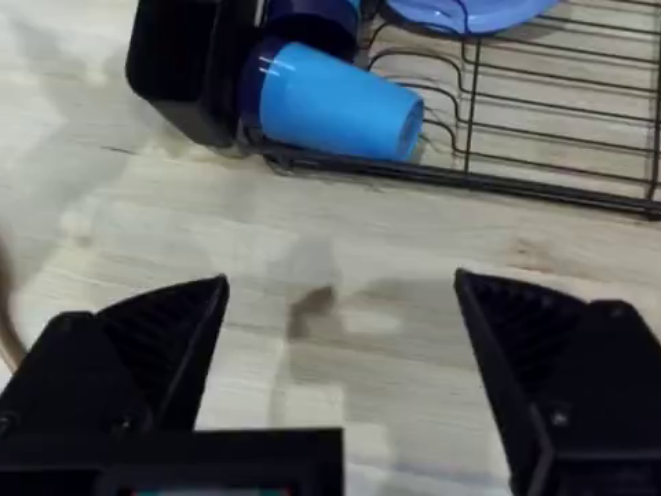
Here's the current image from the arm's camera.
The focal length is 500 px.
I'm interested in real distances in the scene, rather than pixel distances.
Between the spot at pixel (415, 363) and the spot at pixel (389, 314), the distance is 4.5 cm.
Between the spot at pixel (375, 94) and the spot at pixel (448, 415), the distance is 26.2 cm.
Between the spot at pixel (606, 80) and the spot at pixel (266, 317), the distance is 36.9 cm.
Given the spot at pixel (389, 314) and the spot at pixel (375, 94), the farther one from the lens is the spot at pixel (389, 314).
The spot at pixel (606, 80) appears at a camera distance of 45.0 cm.
